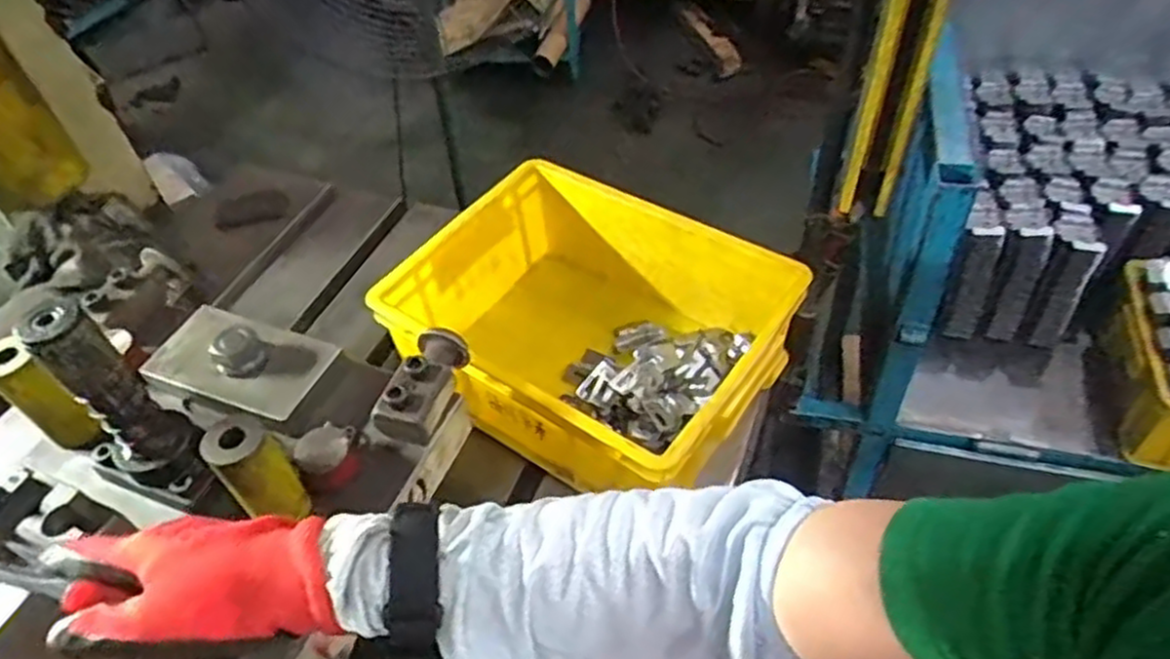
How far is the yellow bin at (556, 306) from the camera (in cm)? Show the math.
Endpoints: (397, 265), (756, 409)
Real span ≈ 38.4 cm
Apparent span = √((756 - 397)² + (409 - 265)²) = 387 px
Focal length ≈ 750 px
Distance from the camera = focal length · real span / apparent span = 750 · 38.4 / 387 = 74.4 cm
